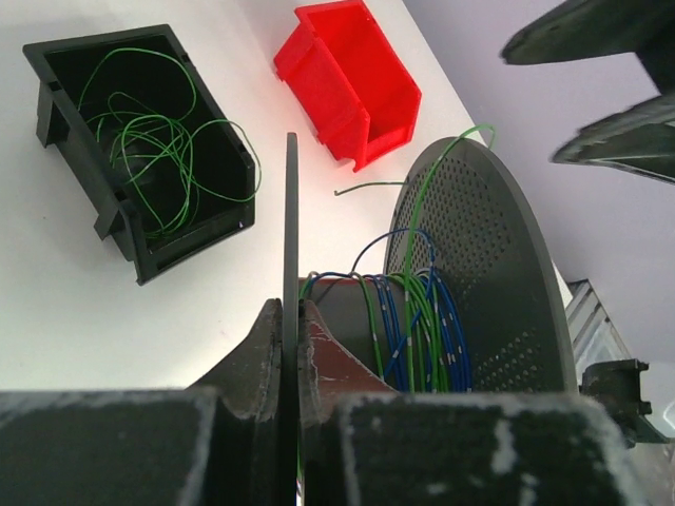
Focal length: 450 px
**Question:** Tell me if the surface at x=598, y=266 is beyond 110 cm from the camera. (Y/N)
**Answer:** N

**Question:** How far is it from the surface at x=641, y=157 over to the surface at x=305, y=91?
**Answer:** 41.2 cm

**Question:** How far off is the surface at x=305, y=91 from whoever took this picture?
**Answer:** 53.2 cm

